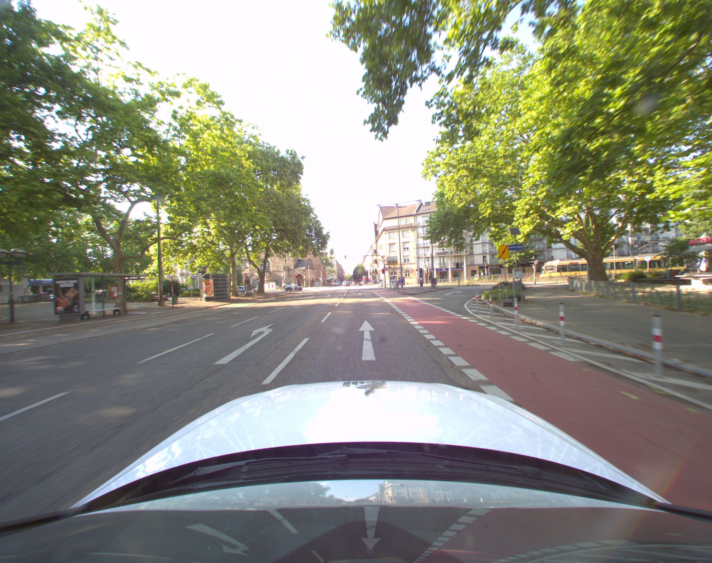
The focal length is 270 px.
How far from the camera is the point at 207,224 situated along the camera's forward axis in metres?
30.4

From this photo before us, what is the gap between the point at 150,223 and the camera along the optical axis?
62.1 feet

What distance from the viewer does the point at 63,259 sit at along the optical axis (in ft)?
161

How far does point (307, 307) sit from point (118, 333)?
27.6 ft

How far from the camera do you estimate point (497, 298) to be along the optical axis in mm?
14495

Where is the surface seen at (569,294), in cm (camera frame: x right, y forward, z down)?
(1344, 1715, 89)

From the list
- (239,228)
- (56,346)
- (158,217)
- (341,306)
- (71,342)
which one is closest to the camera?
(56,346)

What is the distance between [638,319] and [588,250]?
1858 centimetres

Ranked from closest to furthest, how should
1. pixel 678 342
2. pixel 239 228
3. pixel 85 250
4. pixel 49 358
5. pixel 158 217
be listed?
pixel 678 342 < pixel 49 358 < pixel 158 217 < pixel 239 228 < pixel 85 250

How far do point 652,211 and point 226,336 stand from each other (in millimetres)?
33725

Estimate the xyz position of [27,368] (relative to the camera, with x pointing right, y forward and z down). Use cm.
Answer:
(-665, 531, 174)

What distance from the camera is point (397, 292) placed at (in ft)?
91.0

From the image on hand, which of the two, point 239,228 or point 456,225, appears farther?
point 239,228

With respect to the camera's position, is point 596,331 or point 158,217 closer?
point 596,331

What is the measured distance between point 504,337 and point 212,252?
39.6 metres

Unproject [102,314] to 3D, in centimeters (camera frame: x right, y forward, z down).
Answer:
(-1731, 1782, 225)

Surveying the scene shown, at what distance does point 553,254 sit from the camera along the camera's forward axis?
6389 cm

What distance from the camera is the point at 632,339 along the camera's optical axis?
584 cm

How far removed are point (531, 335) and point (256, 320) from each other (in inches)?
376

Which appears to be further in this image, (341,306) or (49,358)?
(341,306)

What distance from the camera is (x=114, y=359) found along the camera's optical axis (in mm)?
5596

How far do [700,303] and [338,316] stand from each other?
12.8 meters

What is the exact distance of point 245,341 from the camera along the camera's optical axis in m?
6.89
